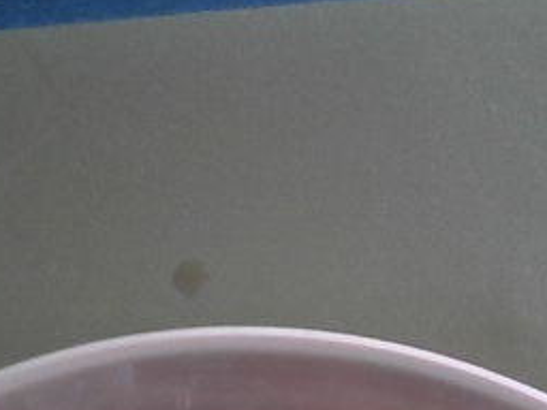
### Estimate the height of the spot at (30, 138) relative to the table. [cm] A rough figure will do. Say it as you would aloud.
Zero centimetres.

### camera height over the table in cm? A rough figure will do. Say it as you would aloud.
Twenty-four centimetres.

